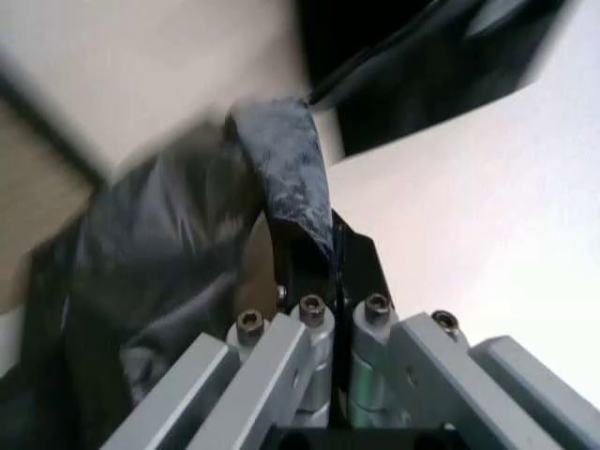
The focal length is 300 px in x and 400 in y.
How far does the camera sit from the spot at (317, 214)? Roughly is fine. 12 cm
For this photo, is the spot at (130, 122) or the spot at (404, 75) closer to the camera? the spot at (404, 75)
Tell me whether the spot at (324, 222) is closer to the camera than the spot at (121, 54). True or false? true
